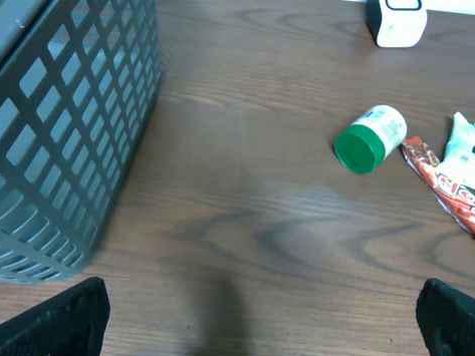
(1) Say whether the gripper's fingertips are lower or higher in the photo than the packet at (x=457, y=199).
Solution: lower
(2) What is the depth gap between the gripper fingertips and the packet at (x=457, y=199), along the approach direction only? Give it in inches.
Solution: 12.3
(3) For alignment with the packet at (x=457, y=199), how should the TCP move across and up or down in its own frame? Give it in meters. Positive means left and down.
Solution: -0.267, 0.142
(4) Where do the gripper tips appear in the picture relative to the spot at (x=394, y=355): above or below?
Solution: above
